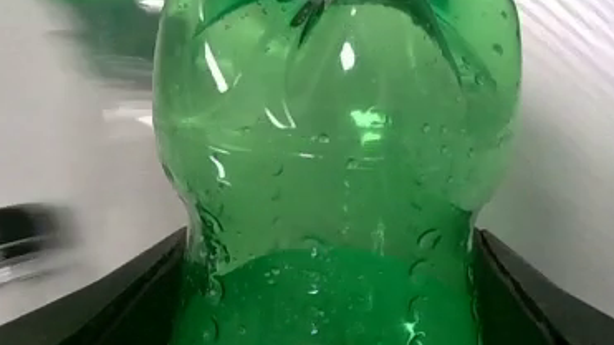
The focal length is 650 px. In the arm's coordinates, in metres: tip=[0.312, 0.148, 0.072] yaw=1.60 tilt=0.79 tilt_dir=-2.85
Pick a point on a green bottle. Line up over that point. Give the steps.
Green bottle: pixel (333, 264)
Where the gripper would land: (337, 244)
Error right in the image ≈ 0.014 m
Error up in the image ≈ 0.009 m (measured parallel to the ground, though from here the point appears below the landing spot)
Image right, in the arm's axes = (cos(yaw), sin(yaw)) = (cos(1.60), sin(1.60)) = (-0.029, 1.000)
Image up, in the arm's axes = (-sin(yaw), cos(yaw)) = (-1.000, -0.029)
Move = error right × image right + error up × image up = 0.014 × (-0.029, 1.000) + 0.009 × (-1.000, -0.029) = (-0.009, 0.014) m
Goal = tip + move = (0.312, 0.148) + (-0.009, 0.014) = (0.303, 0.162) m
Length of the move = √((-0.009)² + 0.014²) = 0.017 m
Lined up already (within 0.02 m)? 0.017 < 0.02, so yes
